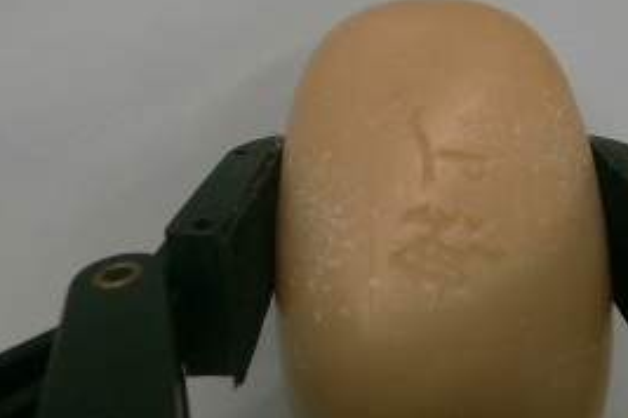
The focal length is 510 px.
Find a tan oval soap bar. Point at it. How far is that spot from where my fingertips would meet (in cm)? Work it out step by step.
Where the fingertips would meet: at (425, 172), depth ≈ 11.2 cm
Tan oval soap bar: at (443, 264), depth ≈ 7.1 cm
Forward = object depth − fingertip depth = 7.1 − 11.2 = -4.1 cm
Right of the fingertips ≈ -0.1 cm
Down from the fingertips ≈ 1.0 cm
Total distance = √(forward² + right² + down²) = √((-4.1)² + (-0.1)² + 1.0²) = 4.2 cm
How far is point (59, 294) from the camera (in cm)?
12.1
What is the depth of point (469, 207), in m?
0.073
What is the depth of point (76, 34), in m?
0.154
